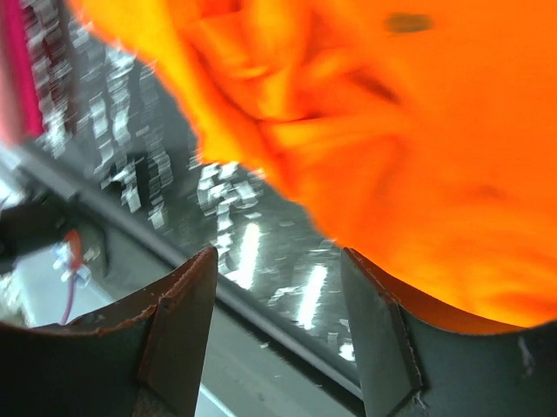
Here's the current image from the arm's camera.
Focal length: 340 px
Report the depth value at the spot at (217,141). No need to be exact.
Answer: about 8 inches
Does the spot at (127,116) sit beyond the 20 inches mark from the camera? Reply YES or NO.
Answer: NO
Does the camera see the spot at (422,78) at a greater distance than the spot at (47,258)? Reply YES or NO.
Answer: NO
